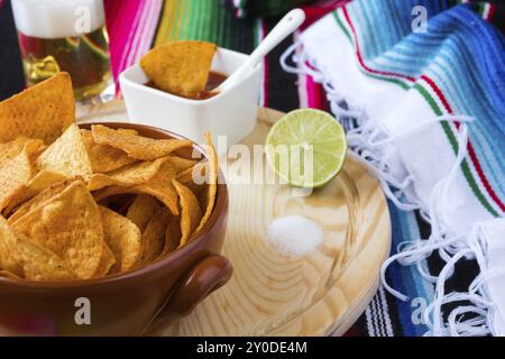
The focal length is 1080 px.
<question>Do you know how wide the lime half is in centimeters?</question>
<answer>5 centimeters</answer>
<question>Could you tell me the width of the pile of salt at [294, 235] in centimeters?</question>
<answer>3 centimeters</answer>
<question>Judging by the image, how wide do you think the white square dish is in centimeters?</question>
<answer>9 centimeters</answer>
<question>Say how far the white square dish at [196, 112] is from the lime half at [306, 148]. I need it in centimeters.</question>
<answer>8 centimeters</answer>
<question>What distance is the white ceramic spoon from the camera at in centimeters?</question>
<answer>75 centimeters</answer>
